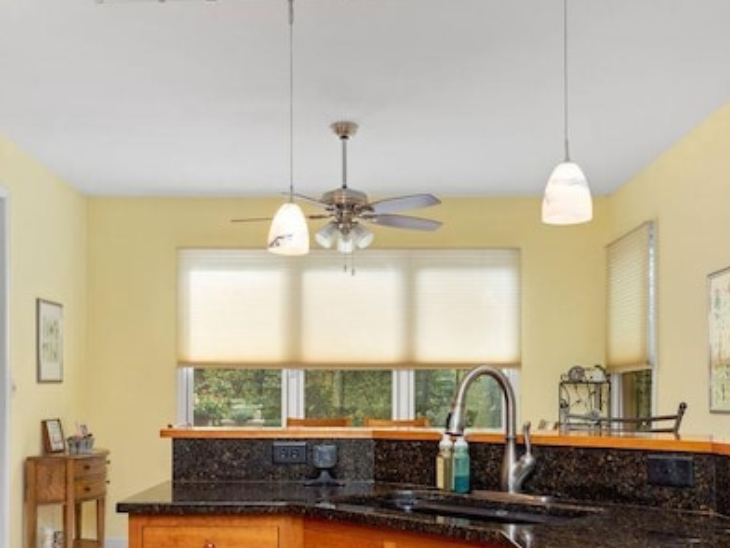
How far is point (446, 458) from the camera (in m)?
2.408
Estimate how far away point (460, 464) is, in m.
2.377
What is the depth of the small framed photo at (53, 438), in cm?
526.2
